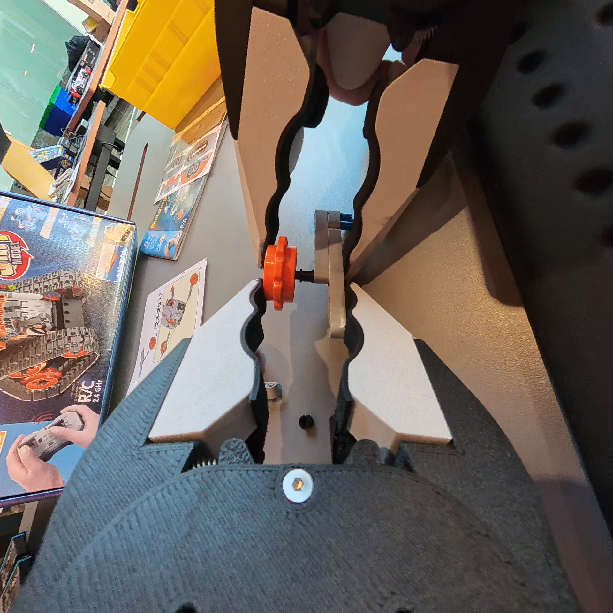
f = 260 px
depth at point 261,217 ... 4.9 inches
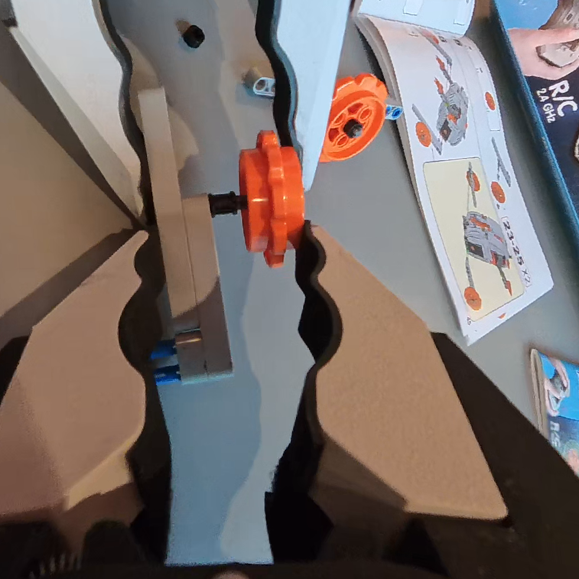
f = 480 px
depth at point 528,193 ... 13.9 inches
